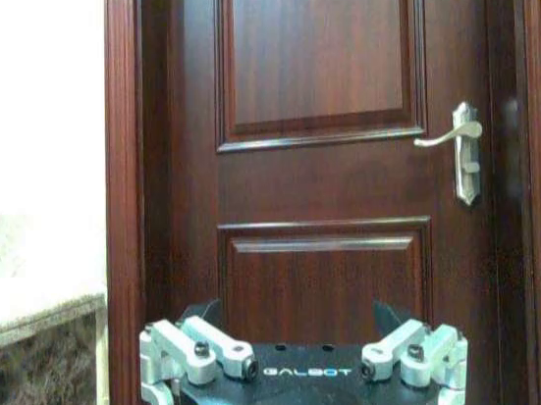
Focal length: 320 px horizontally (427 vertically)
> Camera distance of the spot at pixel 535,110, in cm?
About 48.4 centimetres
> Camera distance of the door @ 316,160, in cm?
About 67.4 centimetres
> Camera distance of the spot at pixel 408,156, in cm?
About 63.0 centimetres
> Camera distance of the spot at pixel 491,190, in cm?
About 58.6 centimetres
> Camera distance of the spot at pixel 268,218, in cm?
About 69.4 centimetres
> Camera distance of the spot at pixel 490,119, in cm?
About 58.8 centimetres
